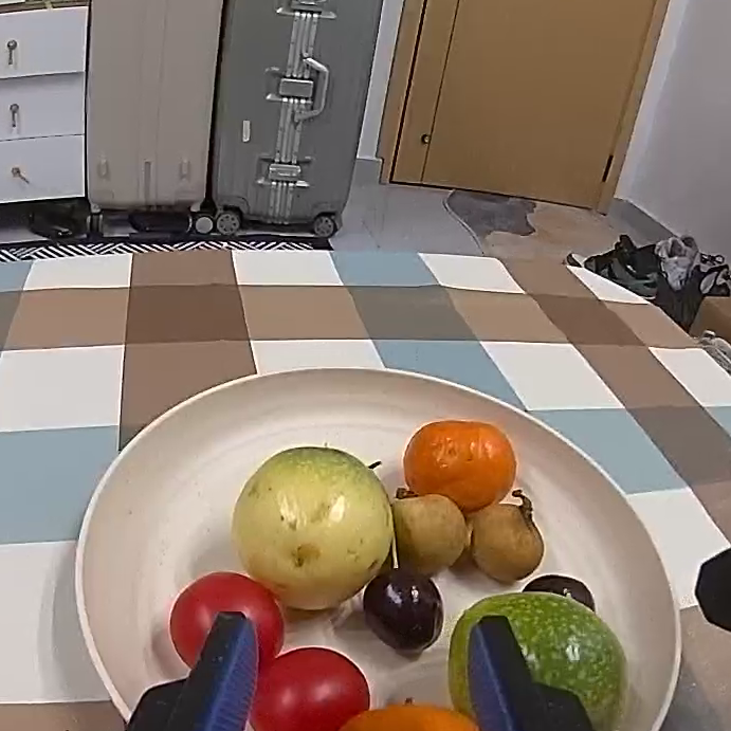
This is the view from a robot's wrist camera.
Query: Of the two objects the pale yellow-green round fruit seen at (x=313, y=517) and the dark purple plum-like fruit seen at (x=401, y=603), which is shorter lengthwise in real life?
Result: dark purple plum-like fruit
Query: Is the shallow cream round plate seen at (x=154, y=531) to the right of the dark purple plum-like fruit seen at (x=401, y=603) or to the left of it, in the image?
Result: left
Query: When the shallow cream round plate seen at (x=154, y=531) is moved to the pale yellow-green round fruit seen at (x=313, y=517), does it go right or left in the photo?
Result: right
